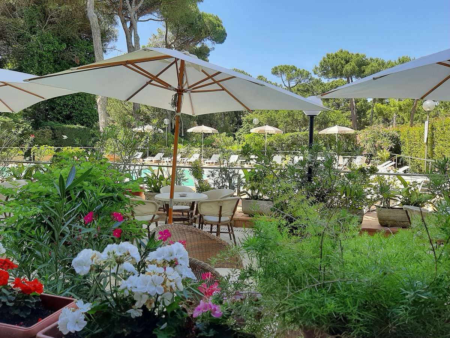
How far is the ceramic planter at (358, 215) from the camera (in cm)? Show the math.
Endpoints: (348, 212), (364, 212)
Real size ≈ 20.3 cm
Size in pixels = 364 − 348 = 16 px
Focal length ≈ 360 px
Distance from the camera = focal length × real size / size in pixels = 360 × 20.3 / 16 = 456.8 cm
